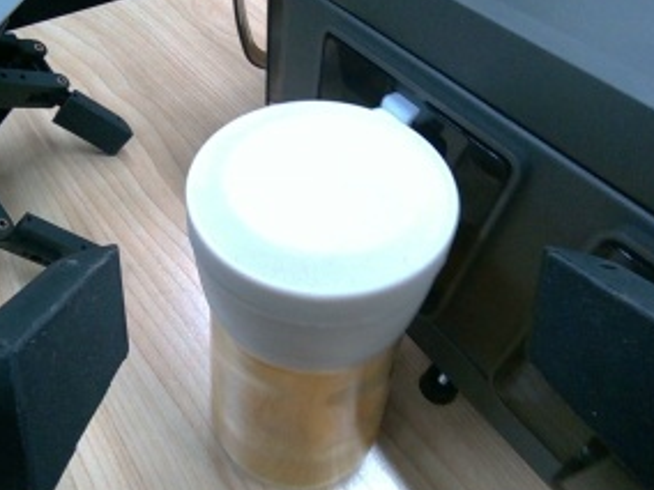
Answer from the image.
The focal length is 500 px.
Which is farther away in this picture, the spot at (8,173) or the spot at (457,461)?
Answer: the spot at (8,173)
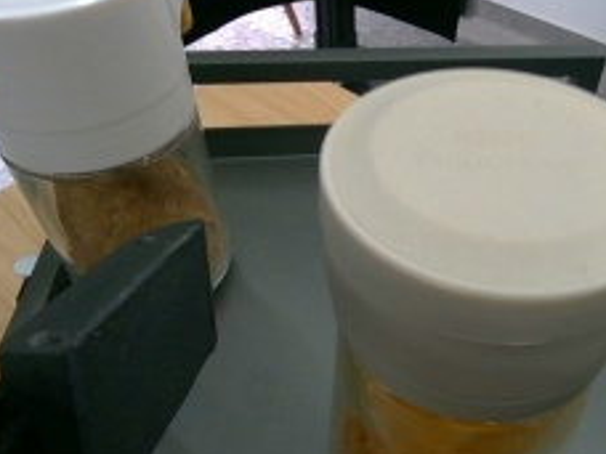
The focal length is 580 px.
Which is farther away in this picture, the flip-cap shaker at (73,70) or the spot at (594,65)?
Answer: the spot at (594,65)
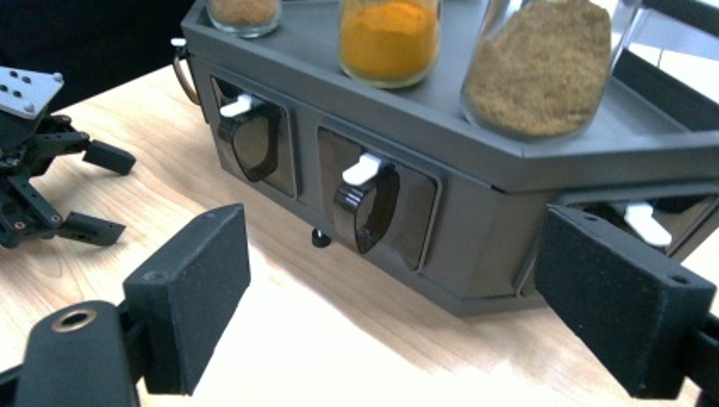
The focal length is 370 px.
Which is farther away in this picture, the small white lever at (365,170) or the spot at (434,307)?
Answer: the spot at (434,307)
